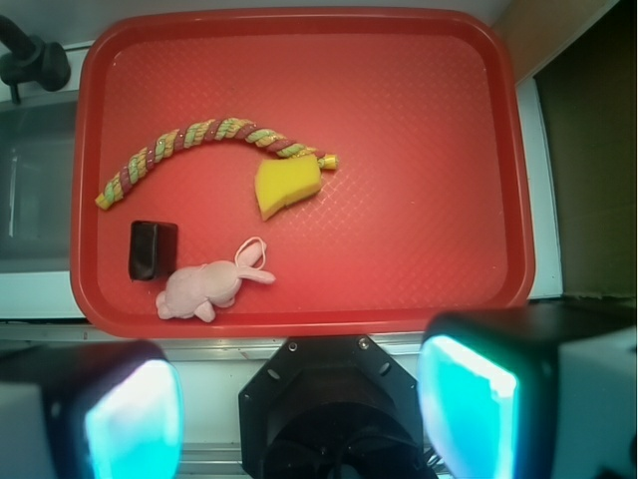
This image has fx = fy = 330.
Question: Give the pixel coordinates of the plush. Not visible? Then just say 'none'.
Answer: column 204, row 285

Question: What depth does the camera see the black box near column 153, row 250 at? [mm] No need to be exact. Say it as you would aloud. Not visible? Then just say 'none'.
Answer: two hundred fifty-two millimetres

